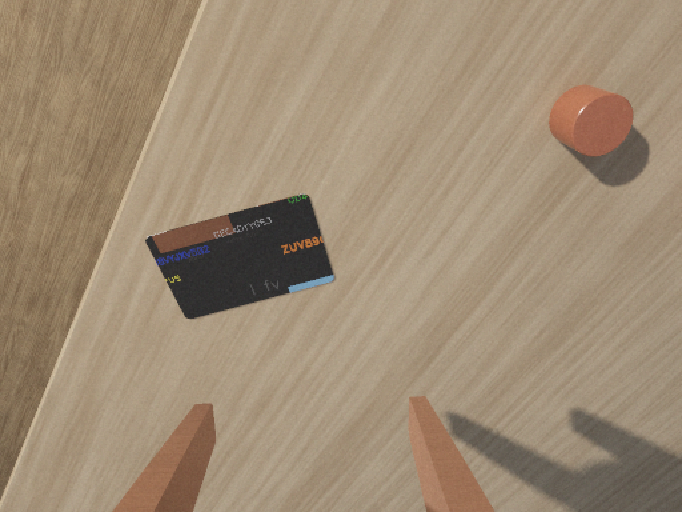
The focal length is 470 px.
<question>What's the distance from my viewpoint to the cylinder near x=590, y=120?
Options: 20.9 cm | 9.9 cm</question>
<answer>20.9 cm</answer>
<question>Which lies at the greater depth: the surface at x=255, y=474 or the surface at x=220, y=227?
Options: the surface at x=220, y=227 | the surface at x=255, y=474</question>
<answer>the surface at x=255, y=474</answer>
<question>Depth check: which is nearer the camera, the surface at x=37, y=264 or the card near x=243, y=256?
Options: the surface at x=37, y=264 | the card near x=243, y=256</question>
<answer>the card near x=243, y=256</answer>
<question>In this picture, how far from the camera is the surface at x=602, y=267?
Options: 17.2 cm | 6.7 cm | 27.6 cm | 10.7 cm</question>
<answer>27.6 cm</answer>
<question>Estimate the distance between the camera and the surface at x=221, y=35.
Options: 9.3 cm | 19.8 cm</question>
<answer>19.8 cm</answer>
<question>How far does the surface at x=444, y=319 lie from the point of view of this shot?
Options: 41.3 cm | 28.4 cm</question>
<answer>28.4 cm</answer>
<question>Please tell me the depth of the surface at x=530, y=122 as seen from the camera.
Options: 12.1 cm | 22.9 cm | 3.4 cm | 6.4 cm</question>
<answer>22.9 cm</answer>
